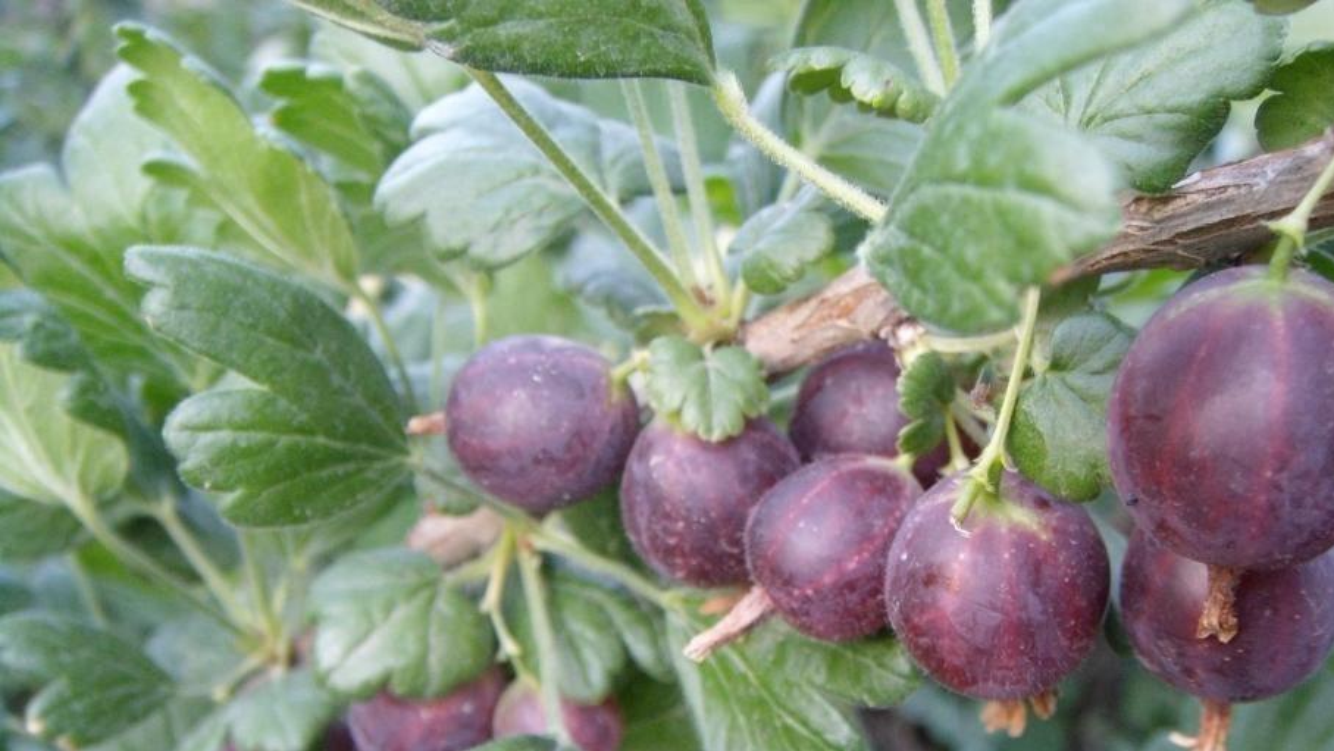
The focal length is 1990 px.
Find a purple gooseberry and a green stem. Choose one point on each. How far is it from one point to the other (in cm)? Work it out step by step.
Purple gooseberry: at (1255, 421), depth ~ 11.5 cm
Green stem: at (594, 196), depth ~ 14.9 cm
Offset across the image ~ 4.5 cm
Depth offset = 14.9 - 11.5 = 3.4 cm
Total distance = sqrt(offset across the image**2 + depth offset**2) = sqrt(4.5**2 + 3.4**2) = 5.6 cm
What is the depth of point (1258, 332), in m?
0.116
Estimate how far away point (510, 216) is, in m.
0.163
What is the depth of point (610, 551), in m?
0.170
